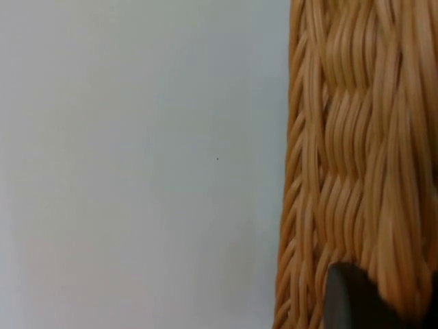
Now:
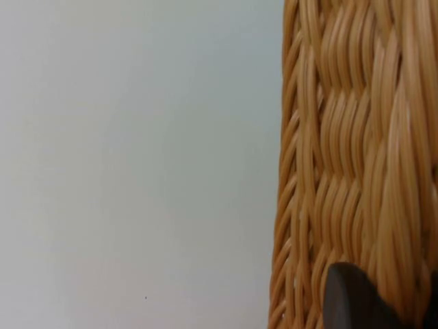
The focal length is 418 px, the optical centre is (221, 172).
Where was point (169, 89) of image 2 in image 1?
out of view
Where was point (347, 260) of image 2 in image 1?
moved
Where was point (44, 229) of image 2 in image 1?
out of view
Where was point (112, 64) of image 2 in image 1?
out of view
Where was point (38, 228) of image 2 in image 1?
out of view
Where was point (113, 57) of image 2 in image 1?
out of view
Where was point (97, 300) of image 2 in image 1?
out of view
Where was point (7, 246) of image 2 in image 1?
out of view
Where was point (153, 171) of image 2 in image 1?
out of view
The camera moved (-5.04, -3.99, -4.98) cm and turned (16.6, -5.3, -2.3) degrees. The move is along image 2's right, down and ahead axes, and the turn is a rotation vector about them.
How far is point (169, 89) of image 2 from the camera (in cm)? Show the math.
In image 1: out of view, so can't triangulate
Depth ≈ 26.6 cm
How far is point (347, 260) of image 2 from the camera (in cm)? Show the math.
In image 1: it moved, so can't triangulate
Depth ≈ 11.7 cm
